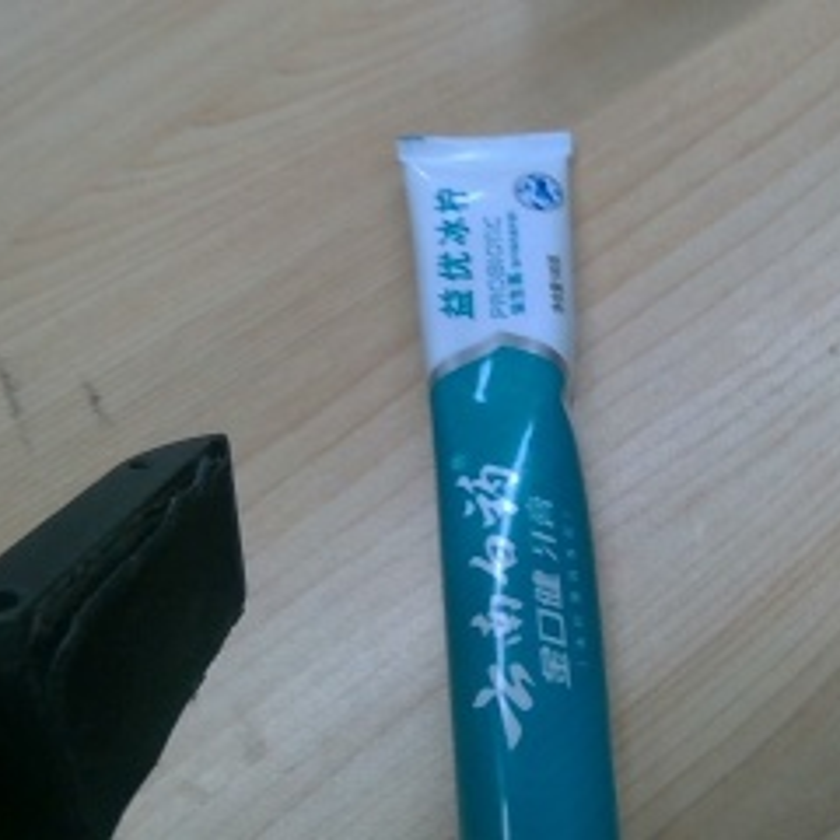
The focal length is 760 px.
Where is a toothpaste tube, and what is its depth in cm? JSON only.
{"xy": [484, 183], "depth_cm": 19.2}
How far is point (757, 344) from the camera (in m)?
0.185
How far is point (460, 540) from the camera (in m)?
0.155
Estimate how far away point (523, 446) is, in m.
0.161
